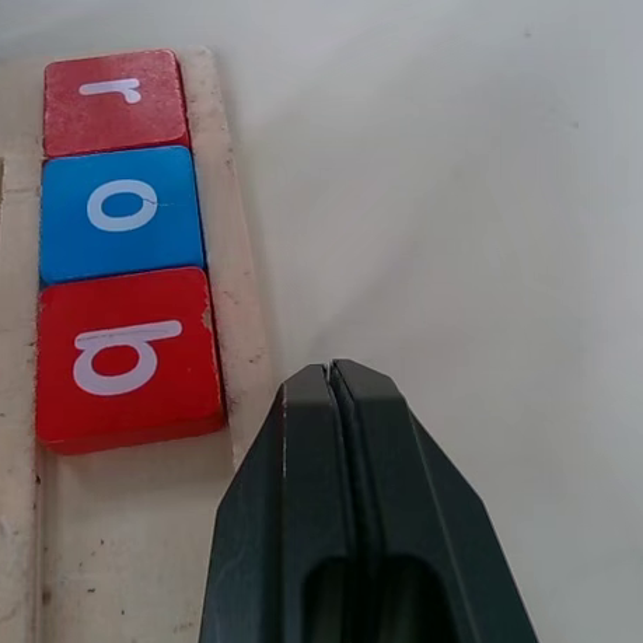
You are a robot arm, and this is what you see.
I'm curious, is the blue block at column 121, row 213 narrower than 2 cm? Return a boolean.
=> false
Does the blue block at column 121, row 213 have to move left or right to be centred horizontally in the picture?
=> right
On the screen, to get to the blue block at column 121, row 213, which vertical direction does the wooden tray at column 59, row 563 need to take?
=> up
